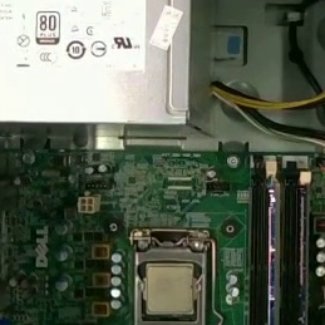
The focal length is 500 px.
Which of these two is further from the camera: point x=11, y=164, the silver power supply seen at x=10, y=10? I'd go with point x=11, y=164.
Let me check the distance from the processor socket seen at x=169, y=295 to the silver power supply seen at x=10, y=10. roughly 19.8 centimeters
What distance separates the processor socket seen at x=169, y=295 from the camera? About 31.8 centimeters.
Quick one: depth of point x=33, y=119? Depth: 18.8 centimeters.
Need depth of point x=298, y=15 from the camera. The camera is 31.2 centimeters from point x=298, y=15.
